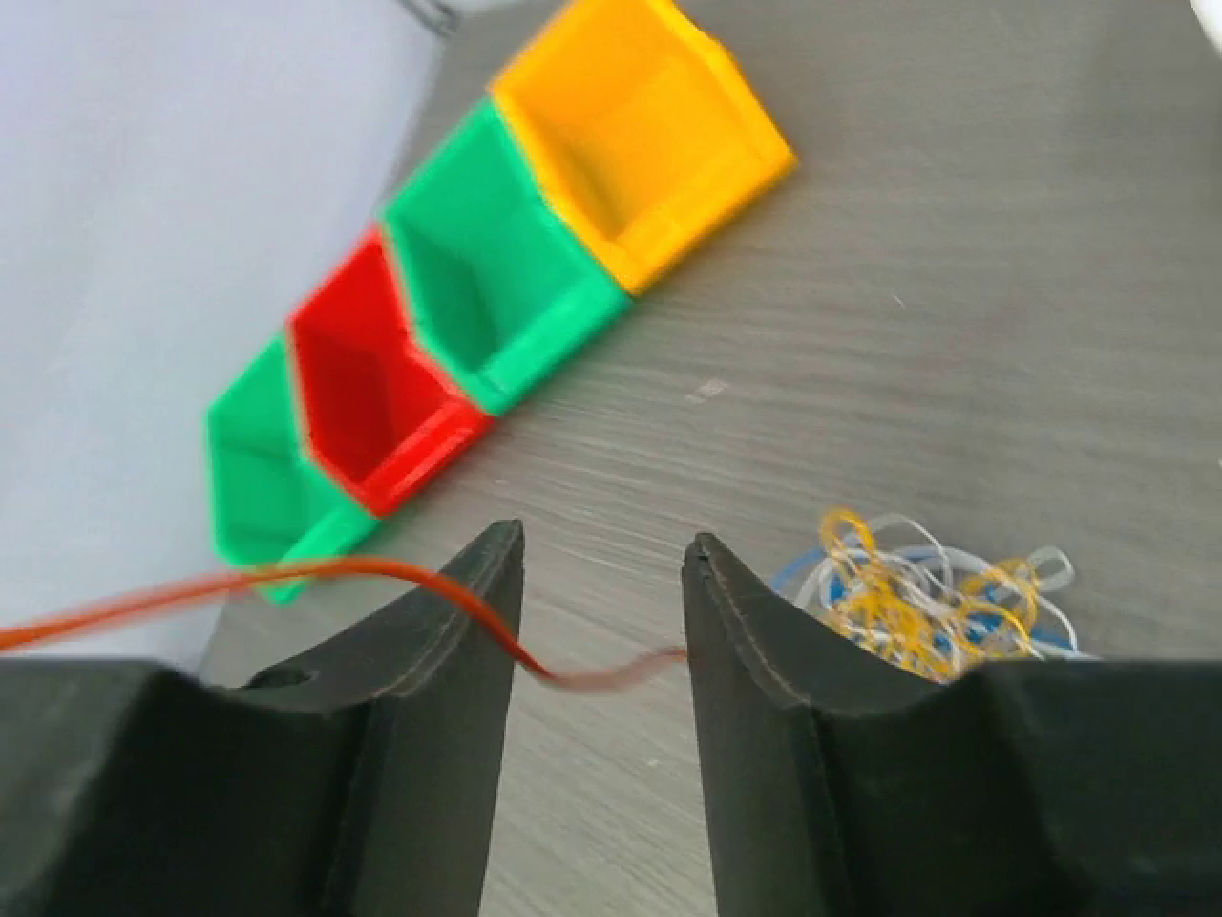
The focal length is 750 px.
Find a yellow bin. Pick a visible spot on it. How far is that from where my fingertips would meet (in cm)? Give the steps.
Where the fingertips would meet: at (599, 548), depth ≈ 14.9 cm
Yellow bin: at (646, 138), depth ≈ 51.6 cm
Ahead = object depth - fingertip depth = 51.6 - 14.9 = 36.7 cm
Right of the fingertips ≈ 2.5 cm
Down from the fingertips ≈ -23.9 cm
Distance = √(ahead² + right² + down²) = √(36.7² + 2.5² + (-23.9)²) = 43.9 cm
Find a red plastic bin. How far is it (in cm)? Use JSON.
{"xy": [388, 421], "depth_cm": 59.5}
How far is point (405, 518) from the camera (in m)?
0.558
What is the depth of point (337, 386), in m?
0.573
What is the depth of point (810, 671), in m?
0.080
